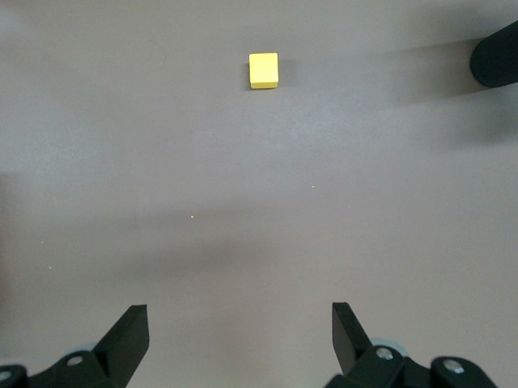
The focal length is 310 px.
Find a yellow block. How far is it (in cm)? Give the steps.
Position in the image: (263, 64)
Endpoints: (263, 53), (263, 88)
Size in the image = 88 − 53 = 35 px
Physical size ≈ 5.8 cm
Distance = focal length × physical size ÷ size in the image = 310 × 5.8 ÷ 35 = 51.4 cm
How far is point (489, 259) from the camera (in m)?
0.63
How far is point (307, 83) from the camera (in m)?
0.59
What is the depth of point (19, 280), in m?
0.64
